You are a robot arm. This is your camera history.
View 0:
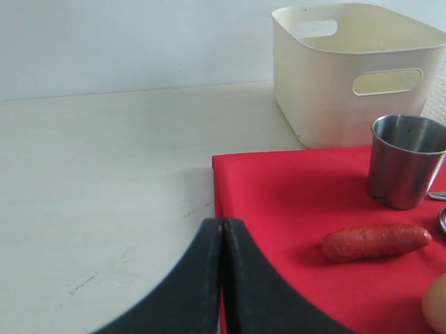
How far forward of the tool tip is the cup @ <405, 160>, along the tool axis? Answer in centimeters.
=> Something like 21.6 cm.
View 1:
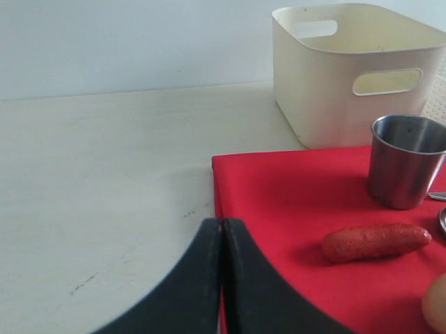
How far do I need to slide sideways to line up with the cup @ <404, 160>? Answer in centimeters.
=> I'd say 17.9 cm to the right.
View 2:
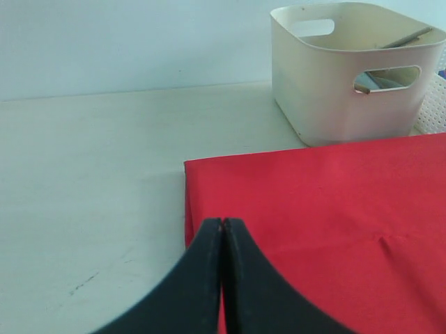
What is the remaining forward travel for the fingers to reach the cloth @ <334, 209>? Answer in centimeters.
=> I'd say 21.8 cm.
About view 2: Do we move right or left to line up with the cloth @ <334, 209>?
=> Right.
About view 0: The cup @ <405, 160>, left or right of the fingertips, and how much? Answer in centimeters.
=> Estimate: 18.0 cm to the right.
